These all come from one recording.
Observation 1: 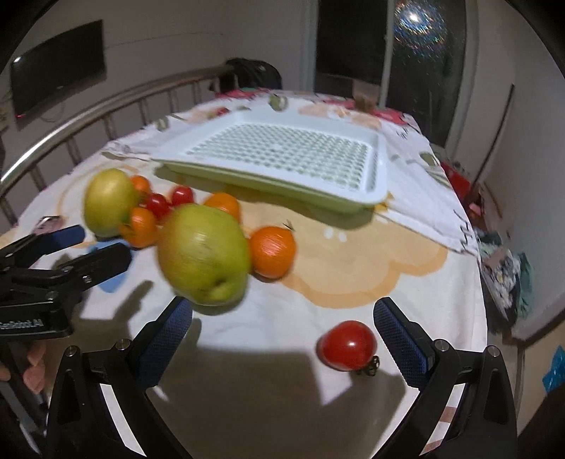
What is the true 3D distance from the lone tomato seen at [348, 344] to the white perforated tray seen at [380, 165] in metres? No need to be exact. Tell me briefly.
Approximately 0.20 m.
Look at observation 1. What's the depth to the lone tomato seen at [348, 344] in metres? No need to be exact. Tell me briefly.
That's 0.11 m.
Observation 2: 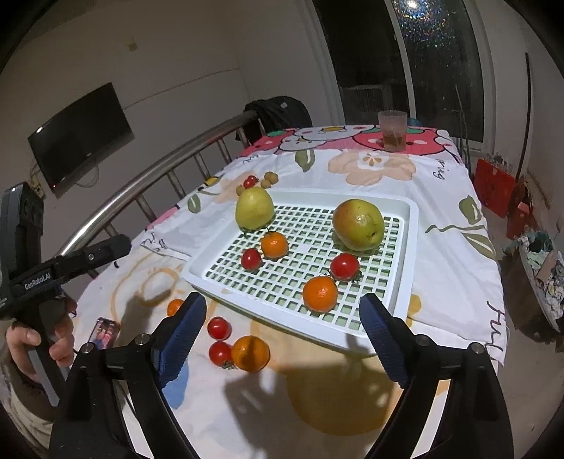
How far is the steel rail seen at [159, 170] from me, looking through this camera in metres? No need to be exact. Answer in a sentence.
The camera is 0.61 m from the steel rail seen at [159, 170].
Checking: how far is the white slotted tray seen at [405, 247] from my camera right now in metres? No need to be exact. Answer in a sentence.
The white slotted tray seen at [405, 247] sits about 0.24 m away.
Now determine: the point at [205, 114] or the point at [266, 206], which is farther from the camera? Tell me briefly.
That would be the point at [205, 114].
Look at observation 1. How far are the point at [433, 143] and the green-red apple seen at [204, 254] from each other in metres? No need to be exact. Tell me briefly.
The distance is about 2.28 m.
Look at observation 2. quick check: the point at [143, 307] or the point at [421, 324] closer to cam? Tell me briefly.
The point at [421, 324] is in front.
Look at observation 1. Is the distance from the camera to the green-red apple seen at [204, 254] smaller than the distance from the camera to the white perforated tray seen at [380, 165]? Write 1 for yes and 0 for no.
1
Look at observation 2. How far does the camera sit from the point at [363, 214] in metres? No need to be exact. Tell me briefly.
The camera is 0.24 m from the point at [363, 214].
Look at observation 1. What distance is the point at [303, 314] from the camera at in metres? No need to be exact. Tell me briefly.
Roughly 0.14 m.
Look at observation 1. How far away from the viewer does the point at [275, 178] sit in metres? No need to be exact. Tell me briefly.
Somewhere near 0.19 m.
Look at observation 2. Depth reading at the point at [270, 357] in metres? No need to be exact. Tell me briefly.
0.22 m or so.
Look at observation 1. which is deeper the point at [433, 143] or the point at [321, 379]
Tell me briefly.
I'd go with the point at [433, 143].
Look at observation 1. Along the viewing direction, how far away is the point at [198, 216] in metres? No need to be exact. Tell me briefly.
I'd say 0.12 m.
